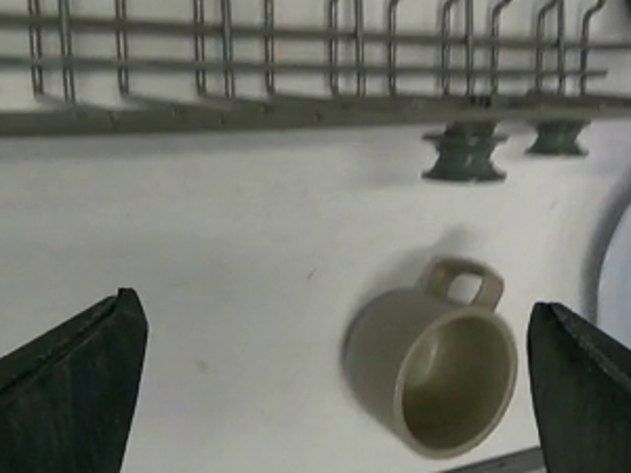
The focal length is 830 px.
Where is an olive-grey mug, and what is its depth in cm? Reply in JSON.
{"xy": [465, 360], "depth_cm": 38.1}
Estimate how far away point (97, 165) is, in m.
0.299
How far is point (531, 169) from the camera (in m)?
0.419
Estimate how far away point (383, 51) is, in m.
0.354
